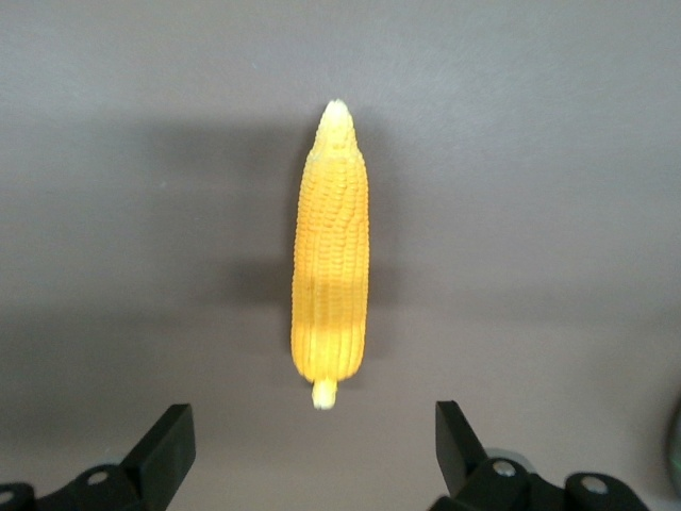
* **direct distance the point at (271, 264)–the point at (349, 306) (centimetres):** 6.9
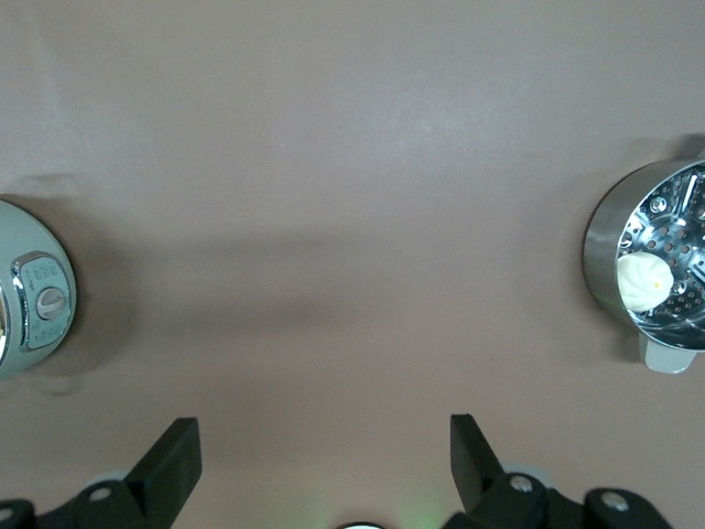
* **direct distance the point at (131, 189)–the point at (245, 57) (centimetres):** 23.1
